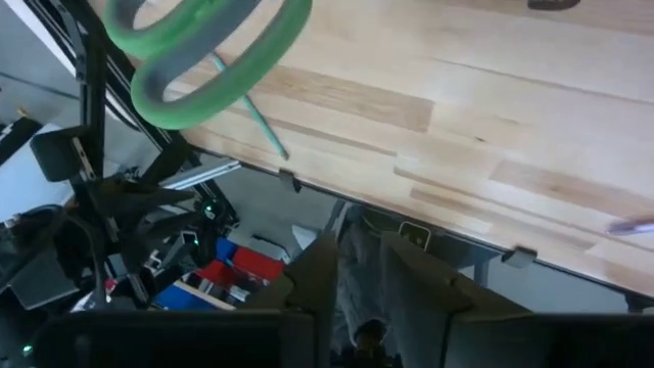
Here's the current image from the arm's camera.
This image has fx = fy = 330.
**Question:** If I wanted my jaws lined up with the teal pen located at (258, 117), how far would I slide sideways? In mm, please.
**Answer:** 102 millimeters left.

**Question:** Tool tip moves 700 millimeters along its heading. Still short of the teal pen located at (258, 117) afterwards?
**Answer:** No.

